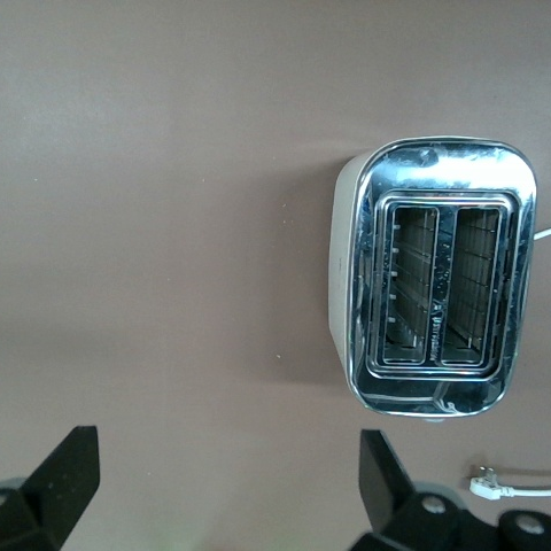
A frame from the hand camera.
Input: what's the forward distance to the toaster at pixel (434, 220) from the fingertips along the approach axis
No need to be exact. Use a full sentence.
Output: The along-axis distance from the fingertips to the toaster at pixel (434, 220) works out to 22cm.
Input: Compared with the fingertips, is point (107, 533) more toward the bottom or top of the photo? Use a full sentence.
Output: Point (107, 533) is nearer the bottom of the photo than the fingertips.
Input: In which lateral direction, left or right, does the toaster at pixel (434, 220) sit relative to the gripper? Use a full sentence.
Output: With the gripper as reference, the toaster at pixel (434, 220) sits to the right.
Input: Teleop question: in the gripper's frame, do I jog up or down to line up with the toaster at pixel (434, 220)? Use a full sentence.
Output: In the tool frame, pointing straight at the toaster at pixel (434, 220) requires the gripper to move up.
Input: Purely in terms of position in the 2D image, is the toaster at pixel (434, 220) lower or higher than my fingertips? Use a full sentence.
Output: In the 2D image, the toaster at pixel (434, 220) appears higher than the fingertips.
